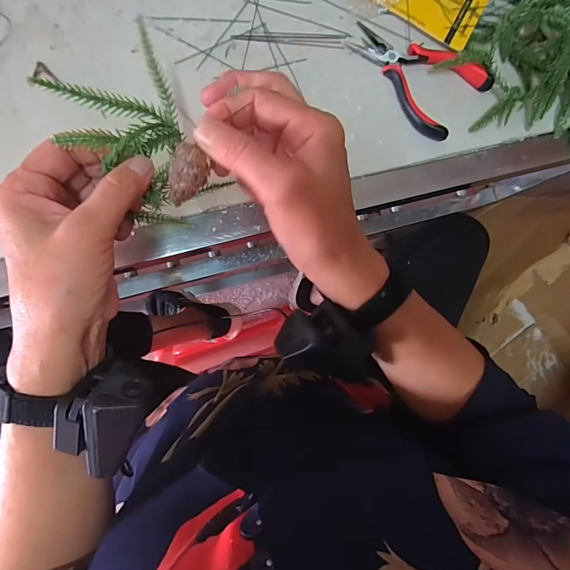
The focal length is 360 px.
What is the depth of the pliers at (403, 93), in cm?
33.7
